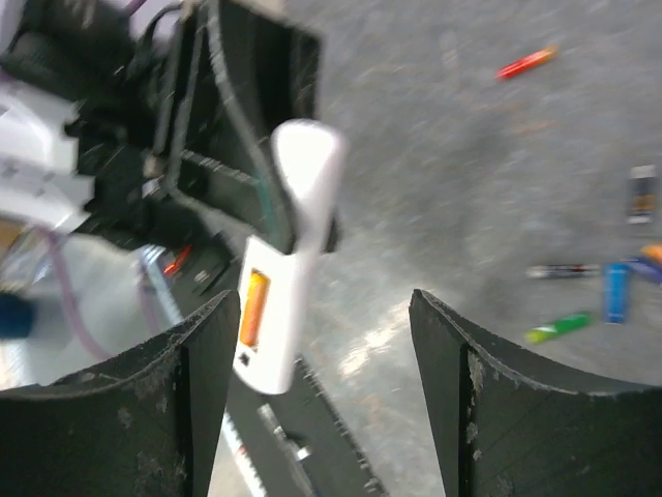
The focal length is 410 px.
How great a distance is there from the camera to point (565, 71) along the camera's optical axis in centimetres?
33.3

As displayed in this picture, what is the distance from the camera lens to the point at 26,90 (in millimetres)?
257

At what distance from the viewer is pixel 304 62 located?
0.218m

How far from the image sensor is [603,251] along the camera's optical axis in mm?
297

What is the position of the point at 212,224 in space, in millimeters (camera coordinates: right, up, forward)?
(-150, 32, 521)

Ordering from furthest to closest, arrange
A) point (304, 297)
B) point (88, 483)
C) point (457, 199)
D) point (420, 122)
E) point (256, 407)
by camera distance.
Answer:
point (256, 407)
point (420, 122)
point (457, 199)
point (304, 297)
point (88, 483)

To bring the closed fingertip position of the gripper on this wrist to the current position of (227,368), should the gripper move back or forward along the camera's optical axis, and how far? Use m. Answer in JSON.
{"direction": "back", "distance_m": 0.018}

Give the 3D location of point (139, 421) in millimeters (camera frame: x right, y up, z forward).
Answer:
(-33, -30, 69)

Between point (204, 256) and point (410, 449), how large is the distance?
0.321 m

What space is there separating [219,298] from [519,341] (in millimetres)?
266

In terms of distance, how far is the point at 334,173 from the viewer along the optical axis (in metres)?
0.182

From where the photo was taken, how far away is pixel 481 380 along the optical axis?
8.2cm

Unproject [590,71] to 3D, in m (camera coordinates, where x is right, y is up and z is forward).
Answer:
(0.211, 0.143, 0.324)

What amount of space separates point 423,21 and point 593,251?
280 mm

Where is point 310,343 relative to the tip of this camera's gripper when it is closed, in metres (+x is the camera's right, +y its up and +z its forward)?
(-0.017, -0.078, 0.266)

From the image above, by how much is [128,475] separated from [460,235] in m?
0.327

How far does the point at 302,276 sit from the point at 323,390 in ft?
0.787

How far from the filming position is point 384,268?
38.7 cm

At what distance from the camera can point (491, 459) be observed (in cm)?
7.7

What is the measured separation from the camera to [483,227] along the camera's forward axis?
0.346 meters

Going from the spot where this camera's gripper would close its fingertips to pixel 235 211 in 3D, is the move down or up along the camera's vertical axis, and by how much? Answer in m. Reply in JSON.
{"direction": "up", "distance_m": 0.037}

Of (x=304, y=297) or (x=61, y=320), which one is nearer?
(x=304, y=297)

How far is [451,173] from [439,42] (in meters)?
0.139

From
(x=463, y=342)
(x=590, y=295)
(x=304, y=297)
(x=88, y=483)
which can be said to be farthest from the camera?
(x=590, y=295)

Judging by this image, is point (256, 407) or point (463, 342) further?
point (256, 407)

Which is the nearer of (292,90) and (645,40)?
(292,90)

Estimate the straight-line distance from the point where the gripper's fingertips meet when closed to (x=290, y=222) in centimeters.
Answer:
4.2
